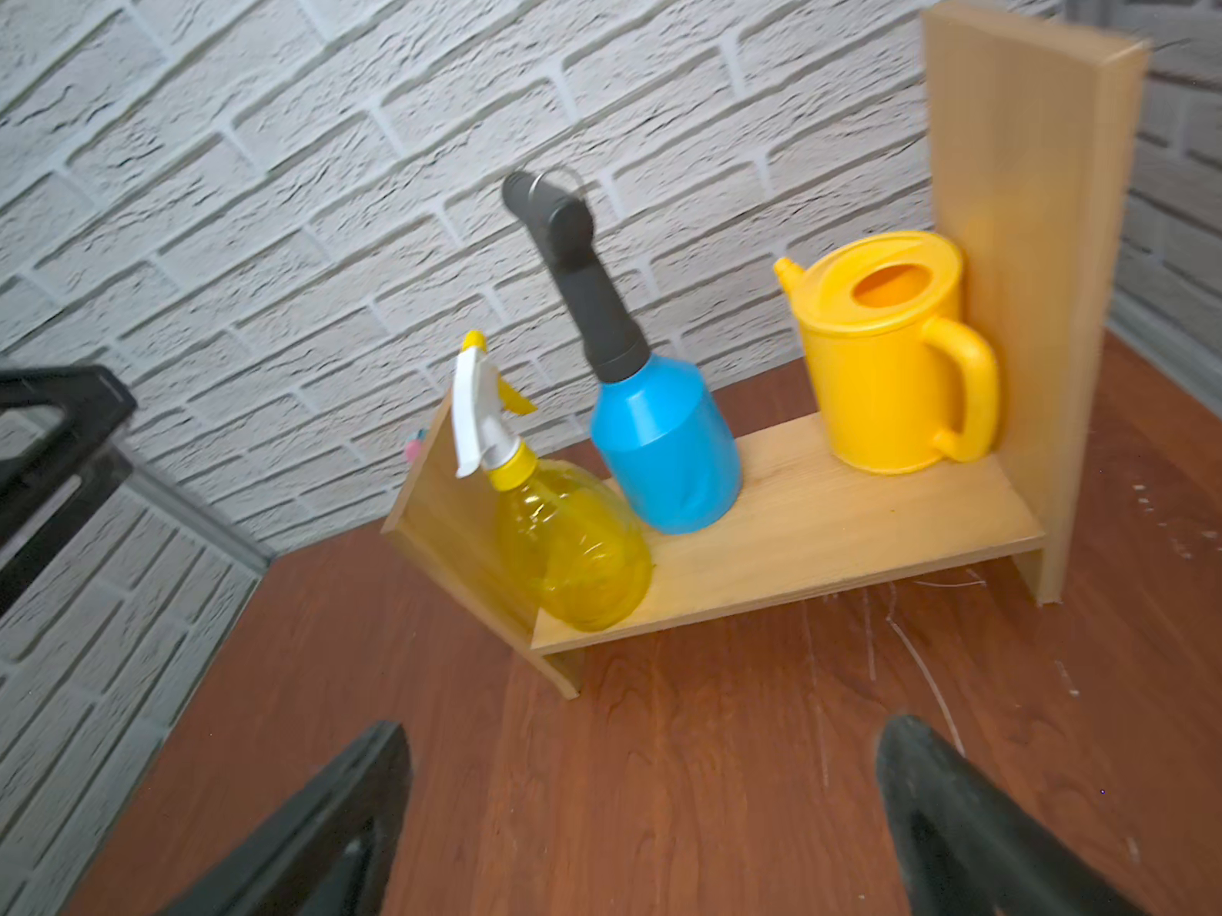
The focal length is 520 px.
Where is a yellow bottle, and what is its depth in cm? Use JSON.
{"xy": [574, 546], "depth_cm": 34.5}
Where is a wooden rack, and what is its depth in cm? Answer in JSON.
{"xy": [1036, 88], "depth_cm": 18.7}
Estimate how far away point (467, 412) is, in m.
0.298
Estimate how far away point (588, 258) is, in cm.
29.7
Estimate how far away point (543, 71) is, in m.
0.479
